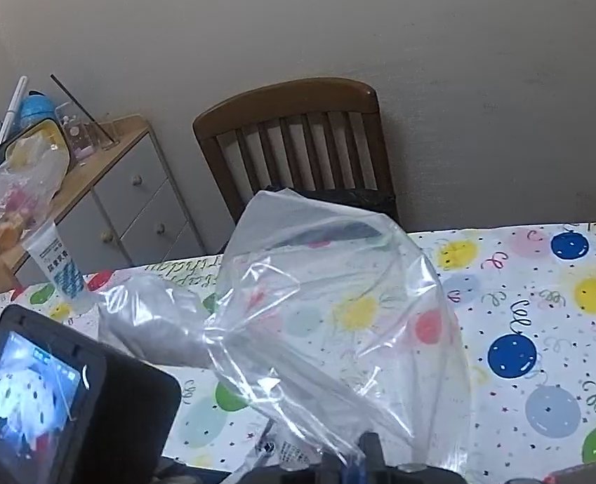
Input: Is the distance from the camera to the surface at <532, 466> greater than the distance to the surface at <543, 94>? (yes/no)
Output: no
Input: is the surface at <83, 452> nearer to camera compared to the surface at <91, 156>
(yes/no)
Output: yes
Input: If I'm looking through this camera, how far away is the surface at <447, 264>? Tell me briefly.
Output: Looks like 47.9 cm.
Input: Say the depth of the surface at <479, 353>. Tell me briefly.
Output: Estimated at 37.6 cm.
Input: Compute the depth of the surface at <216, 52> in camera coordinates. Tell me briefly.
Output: Approximately 113.3 cm.
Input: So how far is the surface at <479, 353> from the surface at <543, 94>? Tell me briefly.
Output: Just about 87.2 cm.
